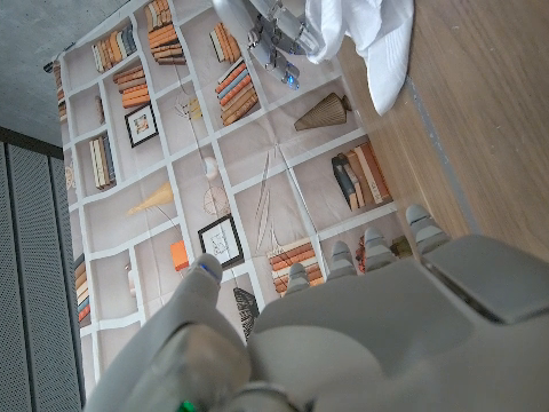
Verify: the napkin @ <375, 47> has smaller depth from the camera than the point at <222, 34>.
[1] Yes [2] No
[1]
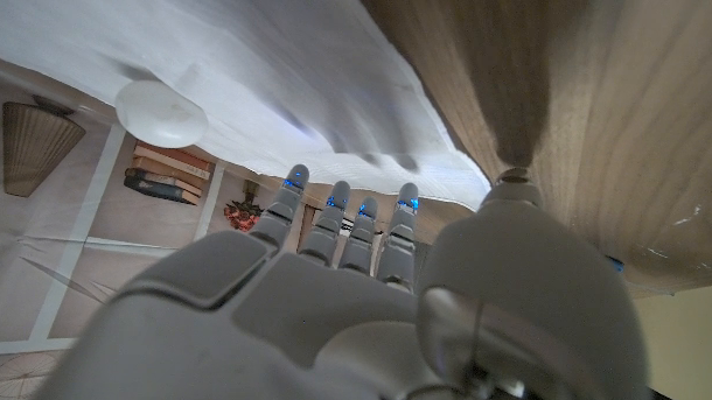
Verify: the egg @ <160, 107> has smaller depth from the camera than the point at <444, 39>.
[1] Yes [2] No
[2]
